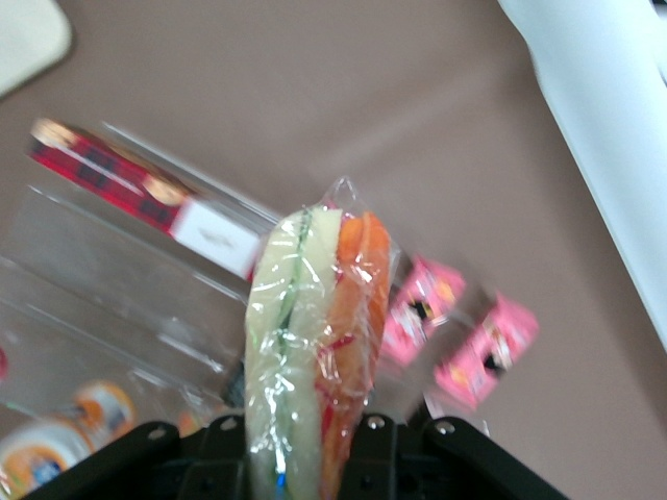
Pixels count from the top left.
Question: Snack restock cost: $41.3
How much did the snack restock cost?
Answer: The snack restock cost $41.3.

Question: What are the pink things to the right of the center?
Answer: Small pink wrapped packets

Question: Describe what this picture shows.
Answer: A black gripper is at a clear-wrapped pack of pale green and orange stick-shaped pieces, above a brownish surface with pink wrapped packets, a clear plastic container and other items.

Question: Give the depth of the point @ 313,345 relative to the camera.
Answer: Depth: 0.119 m.

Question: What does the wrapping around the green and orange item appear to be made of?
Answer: It appears to be made of clear plastic.

